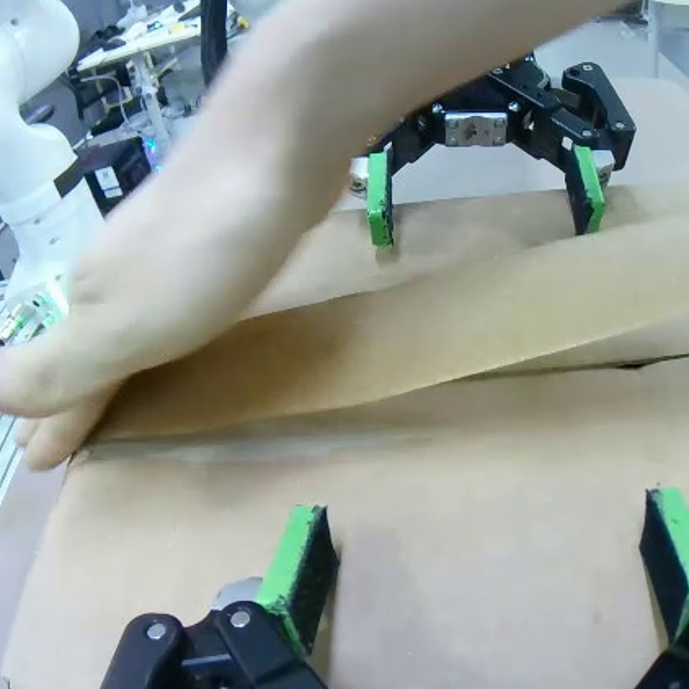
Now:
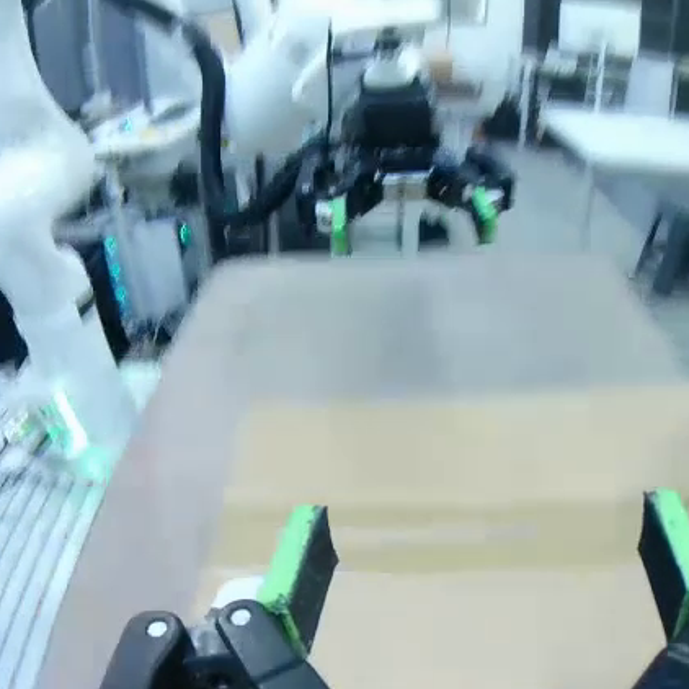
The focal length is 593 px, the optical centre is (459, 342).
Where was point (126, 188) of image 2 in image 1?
[160, 88]
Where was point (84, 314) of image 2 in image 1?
[66, 194]
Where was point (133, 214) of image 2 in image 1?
[171, 113]
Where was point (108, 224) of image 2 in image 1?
[146, 126]
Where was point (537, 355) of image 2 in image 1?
hidden
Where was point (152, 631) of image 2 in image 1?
on the gripper
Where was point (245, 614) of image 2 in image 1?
on the gripper
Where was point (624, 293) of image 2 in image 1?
out of view
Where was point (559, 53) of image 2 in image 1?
out of view
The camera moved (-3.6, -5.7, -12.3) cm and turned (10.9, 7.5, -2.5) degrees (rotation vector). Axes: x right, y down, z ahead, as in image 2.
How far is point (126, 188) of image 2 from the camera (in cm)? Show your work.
Same point in image 1: (160, 88)
Lens distortion: too large to triangulate
Depth ≈ 202.3 cm
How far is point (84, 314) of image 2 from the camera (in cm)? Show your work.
Same point in image 1: (66, 194)
Lens distortion: too large to triangulate
Depth ≈ 62.5 cm
